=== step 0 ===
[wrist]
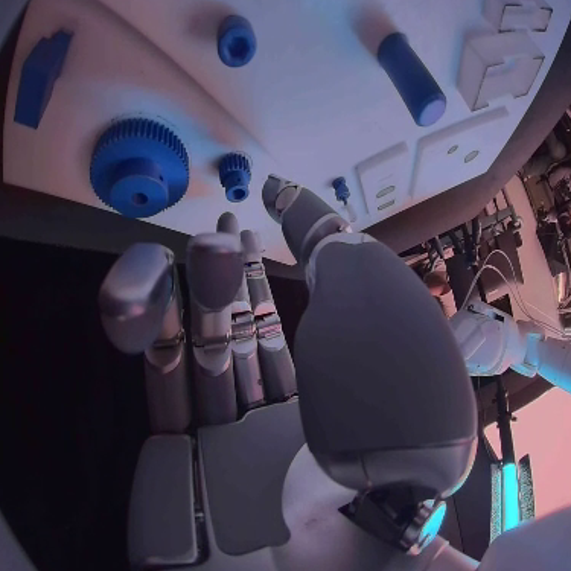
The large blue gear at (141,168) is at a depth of 87 millimeters.
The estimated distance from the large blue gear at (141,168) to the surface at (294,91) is 87 millimeters.
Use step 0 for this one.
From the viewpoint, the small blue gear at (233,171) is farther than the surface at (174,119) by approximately 32 millimeters.
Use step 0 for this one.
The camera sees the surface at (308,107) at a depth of 99 millimeters.
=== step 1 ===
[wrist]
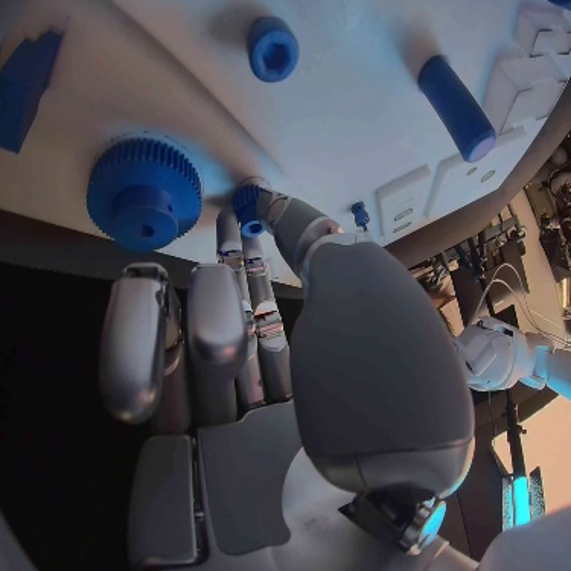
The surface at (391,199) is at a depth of 163 millimeters.
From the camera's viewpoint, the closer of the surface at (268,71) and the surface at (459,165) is the surface at (268,71).
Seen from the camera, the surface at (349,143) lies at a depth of 101 millimeters.
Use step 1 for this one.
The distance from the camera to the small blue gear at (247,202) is 111 millimeters.
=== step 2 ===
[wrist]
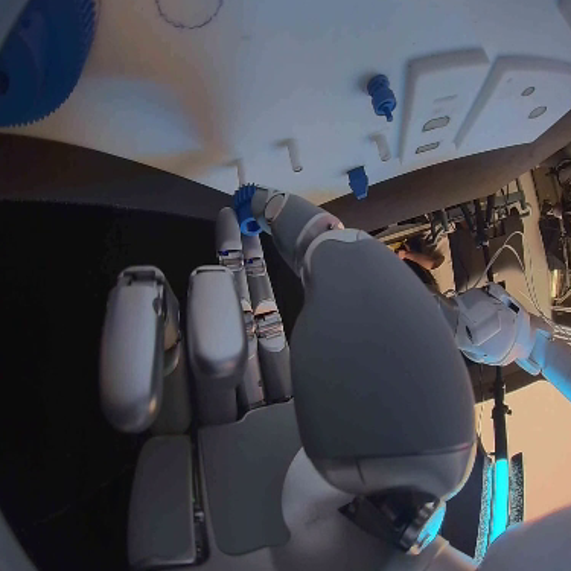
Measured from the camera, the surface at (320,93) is 97 millimeters away.
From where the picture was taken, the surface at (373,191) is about 279 millimeters away.
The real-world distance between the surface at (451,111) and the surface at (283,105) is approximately 125 millimeters.
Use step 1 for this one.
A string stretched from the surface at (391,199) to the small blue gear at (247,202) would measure 131 millimeters.
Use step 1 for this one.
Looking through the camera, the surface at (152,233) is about 95 millimeters away.
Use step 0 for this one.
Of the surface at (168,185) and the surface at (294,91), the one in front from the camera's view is the surface at (294,91).
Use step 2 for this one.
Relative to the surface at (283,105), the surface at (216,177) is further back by 54 millimeters.
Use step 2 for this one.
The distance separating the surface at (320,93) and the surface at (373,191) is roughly 216 millimeters.
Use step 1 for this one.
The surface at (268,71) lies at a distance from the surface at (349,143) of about 73 millimeters.
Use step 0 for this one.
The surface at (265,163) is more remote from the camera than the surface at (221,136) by 33 millimeters.
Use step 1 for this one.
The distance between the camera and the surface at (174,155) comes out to 80 millimeters.
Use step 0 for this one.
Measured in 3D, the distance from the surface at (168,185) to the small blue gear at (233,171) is 42 millimeters.
